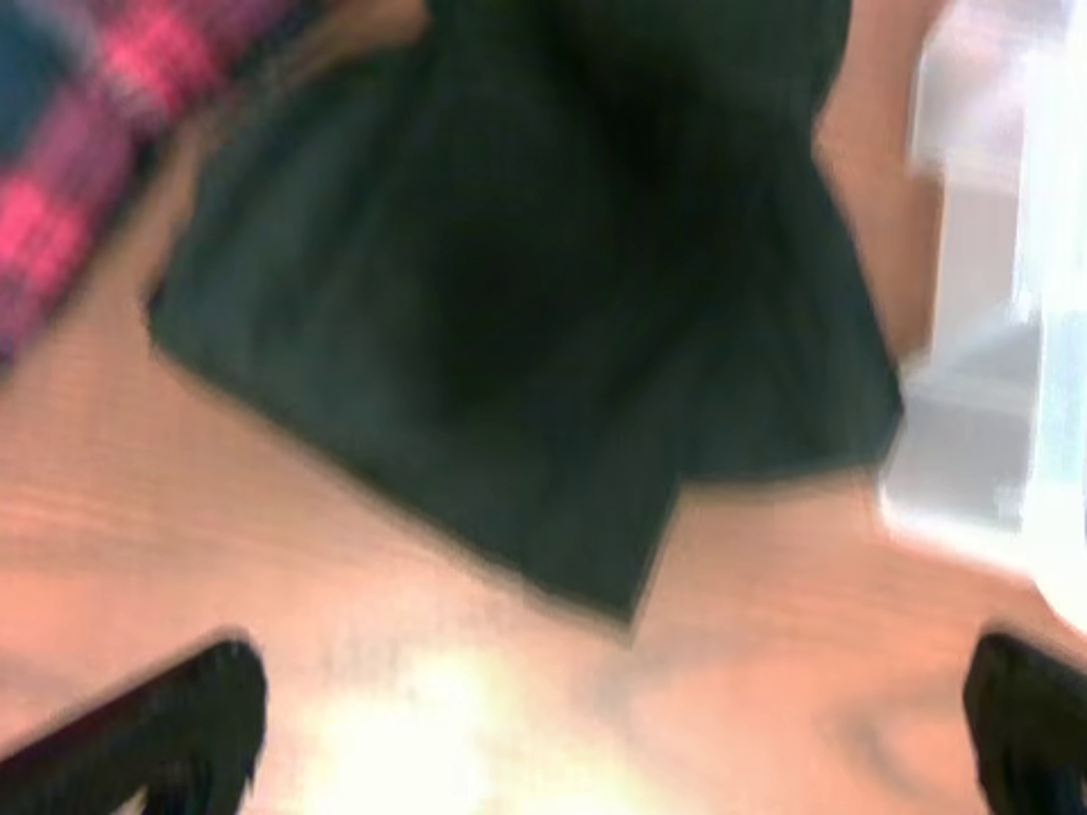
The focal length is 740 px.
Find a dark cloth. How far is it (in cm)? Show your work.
Position in the image: (515, 281)
Edge pixels: (152, 309), (870, 309)
Size in the image = 870 − 152 = 718 px
Actual size ≈ 26.9 cm
Distance = focal length × actual size ÷ size in the image = 740 × 26.9 ÷ 718 = 27.7 cm
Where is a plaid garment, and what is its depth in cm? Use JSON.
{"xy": [1, 134], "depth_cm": 25.0}
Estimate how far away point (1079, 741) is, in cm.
6.8
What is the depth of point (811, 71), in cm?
29.6
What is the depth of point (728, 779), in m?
0.302
